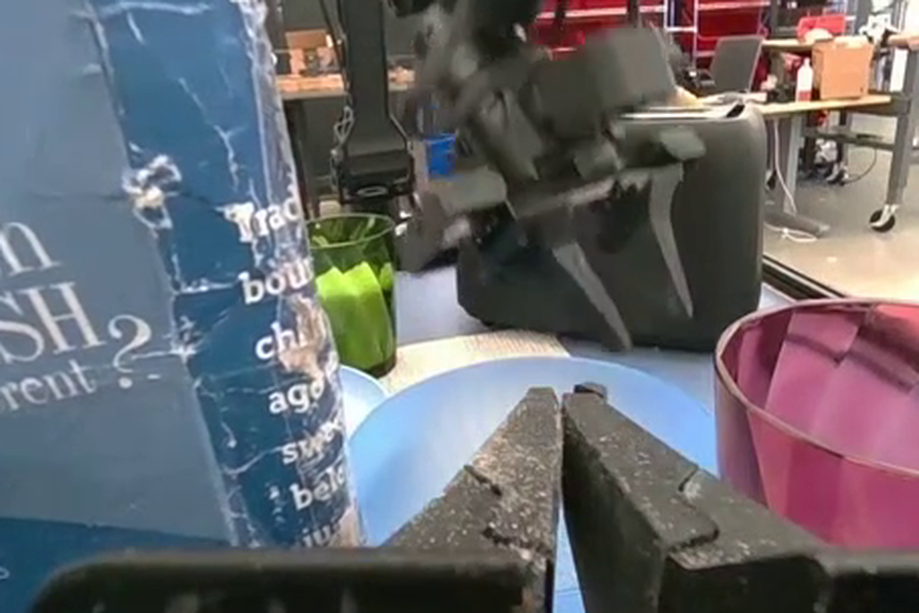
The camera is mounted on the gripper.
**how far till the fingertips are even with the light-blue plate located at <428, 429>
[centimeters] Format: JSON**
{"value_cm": 21.2}

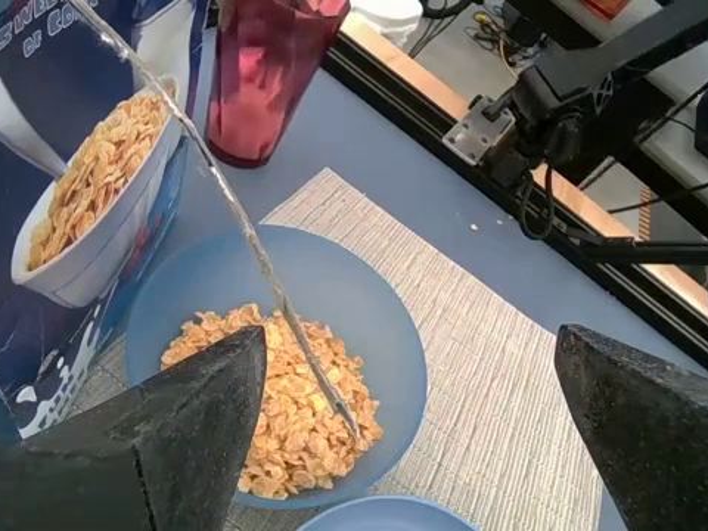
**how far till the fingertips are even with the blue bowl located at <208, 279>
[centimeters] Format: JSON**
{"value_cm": 19.1}

